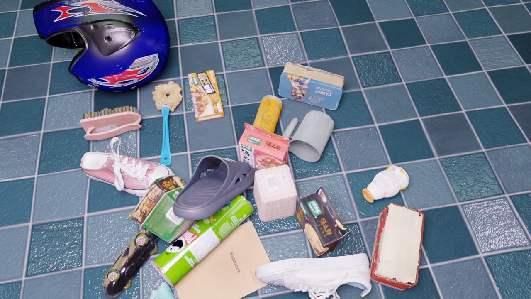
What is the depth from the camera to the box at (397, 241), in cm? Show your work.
Edges: (402, 205), (392, 287)
Actual size across the view: about 17.8 cm
Size in the image = sqrt((402 - 392)^2 + (287 - 205)^2) = 83 px
Focal length: about 380 px
Distance from the camera = focal length * actual size / size in the image = 380 * 17.8 / 83 = 81.5 cm
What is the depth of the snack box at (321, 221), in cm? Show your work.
Edges: (301, 197), (332, 251)
Actual size across the view: about 13.3 cm
Size in the image = sqrt((332 - 301)^2 + (251 - 197)^2) = 62 px
Distance from the camera = focal length * actual size / size in the image = 380 * 13.3 / 62 = 81.5 cm
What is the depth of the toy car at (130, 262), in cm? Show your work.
Edges: (153, 233), (105, 295)
Actual size across the view: about 16.6 cm
Size in the image = sqrt((153 - 105)^2 + (295 - 233)^2) = 78 px
Distance from the camera = focal length * actual size / size in the image = 380 * 16.6 / 78 = 80.9 cm
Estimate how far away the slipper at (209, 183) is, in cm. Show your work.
Edges: (175, 214), (245, 162)
Actual size across the view: about 19.0 cm
Size in the image = sqrt((245 - 175)^2 + (214 - 162)^2) = 87 px
Distance from the camera = focal length * actual size / size in the image = 380 * 19.0 / 87 = 83.0 cm
